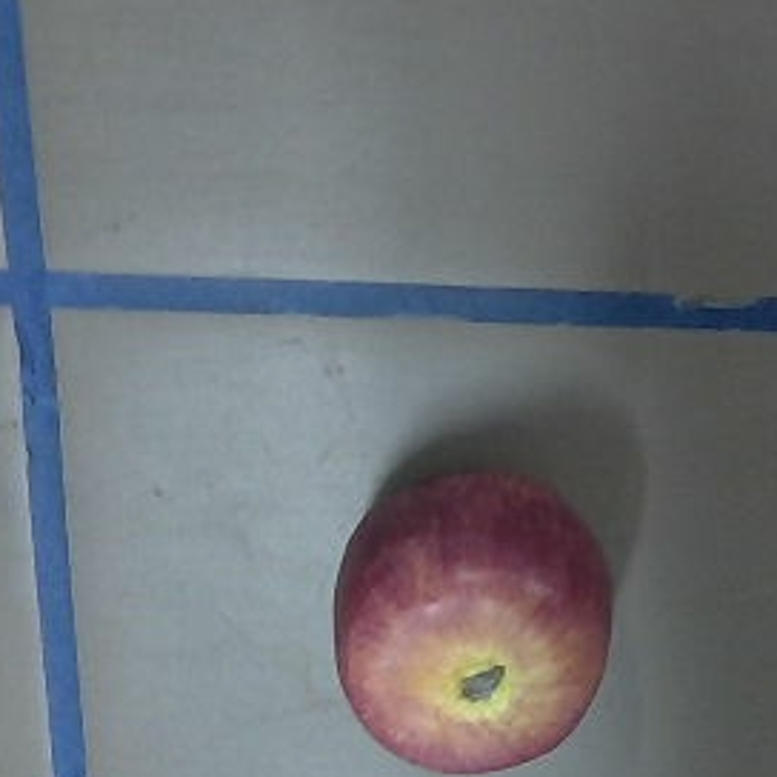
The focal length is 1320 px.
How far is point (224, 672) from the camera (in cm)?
39.8
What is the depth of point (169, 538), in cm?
38.4
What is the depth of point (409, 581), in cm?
32.4
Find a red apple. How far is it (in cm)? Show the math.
Location: (475, 581)
Endpoints: (472, 475), (472, 772)
Apparent size = 772 - 475 = 297 px
True size ≈ 7.7 cm
Distance from the camera = focal length · true size / apparent size = 1320 · 7.7 / 297 = 34.2 cm
